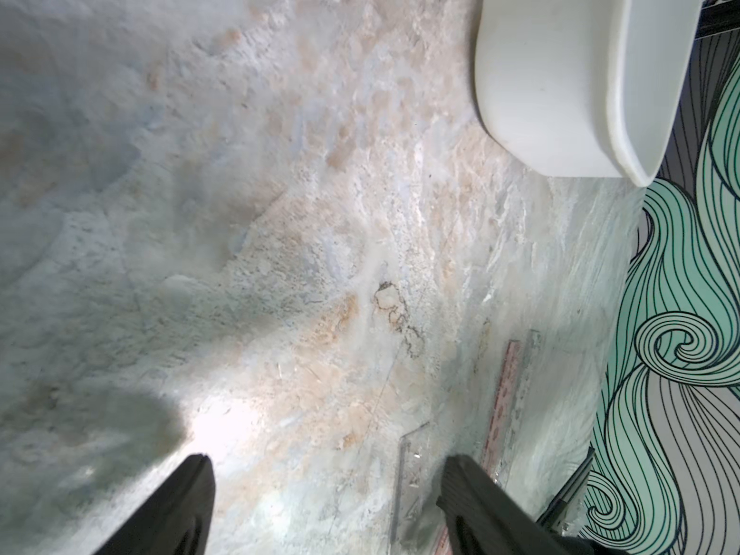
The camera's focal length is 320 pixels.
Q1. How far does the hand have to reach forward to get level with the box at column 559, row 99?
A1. 102 mm

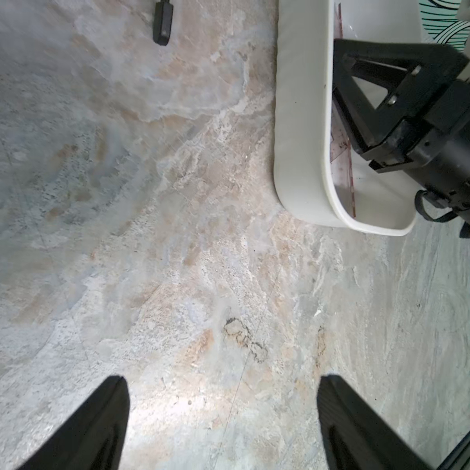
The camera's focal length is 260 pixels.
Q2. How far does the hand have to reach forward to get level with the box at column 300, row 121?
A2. 161 mm

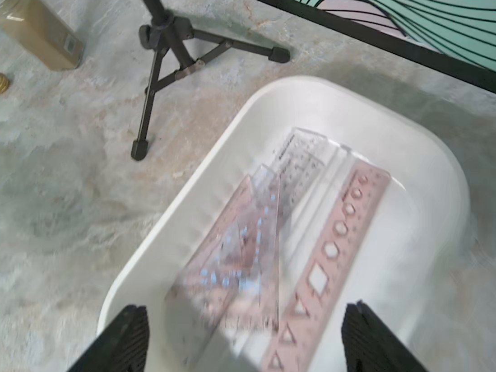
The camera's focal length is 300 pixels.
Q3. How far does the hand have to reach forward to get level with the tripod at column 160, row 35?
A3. 242 mm

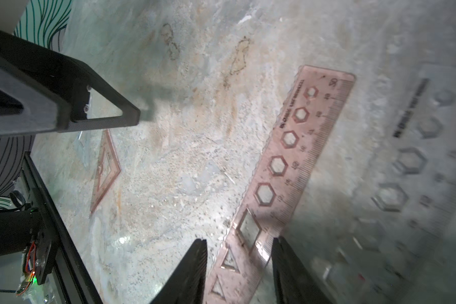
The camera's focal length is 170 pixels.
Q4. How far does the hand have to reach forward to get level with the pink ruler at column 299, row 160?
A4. 25 mm

